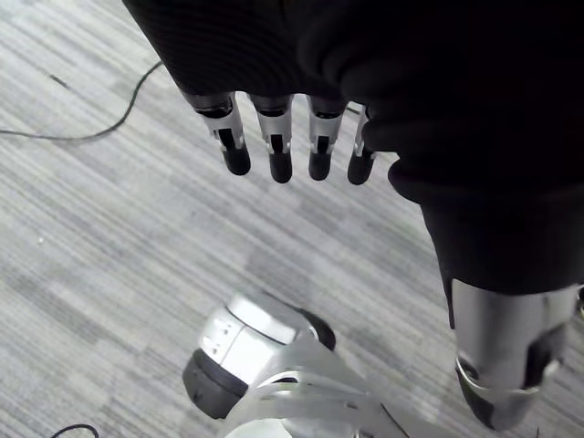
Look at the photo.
So how far away from us is the spot at column 281, row 206 in this picture? Use meters. Just the number. 0.638
Any idea how far the spot at column 157, row 220 is from the spot at column 411, row 216? Use meters. Just the number. 0.596
Estimate depth: the spot at column 180, row 230. Use meters. Just the number. 0.583
What distance is the spot at column 411, row 216 from the camera at? Use meters. Just the number. 0.685
What is the distance between the spot at column 180, row 230 and the spot at column 281, row 206, measured point to point? Use meters. Just the number. 0.228
Say how far the spot at column 422, row 323 is from the spot at column 133, row 151. Use meters. Just the number. 0.754
Give me the range from the camera to the spot at column 422, row 323. Use meters. Just the number. 0.604
Can you tell how far the spot at column 487, row 319 is from the camera? Use meters. Just the number. 0.079
